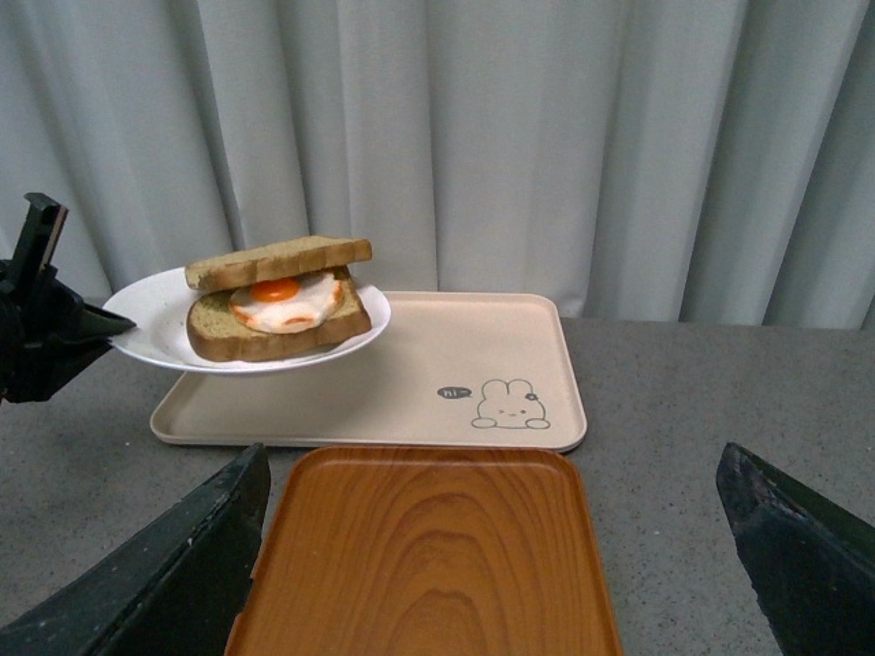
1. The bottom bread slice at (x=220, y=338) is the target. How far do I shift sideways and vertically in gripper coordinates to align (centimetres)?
In gripper coordinates, pointing the fingers straight at the bottom bread slice at (x=220, y=338) calls for a shift of 16.2 cm to the left and 12.5 cm down.
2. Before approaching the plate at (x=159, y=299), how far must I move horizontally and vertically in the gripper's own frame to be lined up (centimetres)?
Aligning the claw with the plate at (x=159, y=299) in the end effector's frame takes 24.7 cm to the left and 13.6 cm down.
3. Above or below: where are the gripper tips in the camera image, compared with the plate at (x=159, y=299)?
In the camera image, the gripper tips are below the plate at (x=159, y=299).
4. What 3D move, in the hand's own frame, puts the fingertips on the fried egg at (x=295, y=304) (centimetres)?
Measured from the fingertips in the gripper frame, the fried egg at (x=295, y=304) lies 11.7 cm to the left, 11.7 cm down and 29.3 cm forward.
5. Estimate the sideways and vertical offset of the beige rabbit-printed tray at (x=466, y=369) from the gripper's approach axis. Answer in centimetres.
The gripper should go 1.9 cm to the right and 23.5 cm down.
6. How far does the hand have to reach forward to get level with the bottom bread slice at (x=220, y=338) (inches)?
10.0 in from the fingertips.
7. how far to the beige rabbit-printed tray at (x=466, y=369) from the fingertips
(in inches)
Around 17.6 in, I'd say.
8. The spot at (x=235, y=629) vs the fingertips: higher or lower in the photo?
In the photo, the spot at (x=235, y=629) appears lower than the fingertips.
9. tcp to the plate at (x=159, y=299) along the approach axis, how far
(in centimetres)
About 33.8 cm along the axis.
